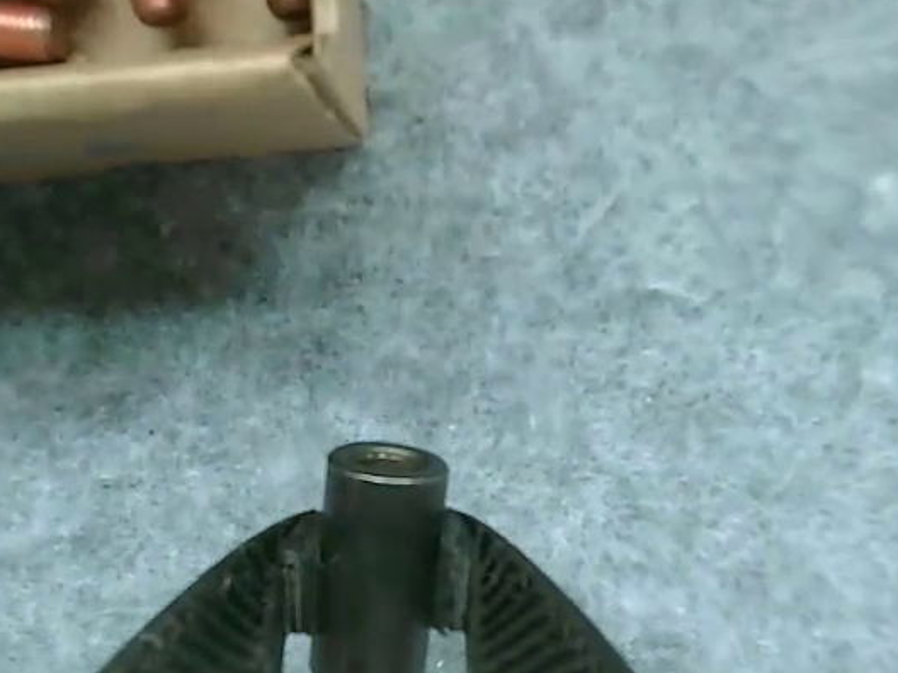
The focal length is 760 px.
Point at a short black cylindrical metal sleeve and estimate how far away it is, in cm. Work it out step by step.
Location: (386, 490)
Opposite edges: (321, 566), (435, 576)
Size in pixels = √((435 − 321)² + (576 − 566)²) = 114 px
Physical size ≈ 1.7 cm
Distance = focal length × physical size / size in pixels = 760 × 1.7 / 114 = 11.3 cm
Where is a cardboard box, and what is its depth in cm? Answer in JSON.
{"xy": [257, 89], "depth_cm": 9.6}
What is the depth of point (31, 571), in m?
0.164
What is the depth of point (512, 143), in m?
0.142
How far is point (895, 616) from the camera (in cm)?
14.9
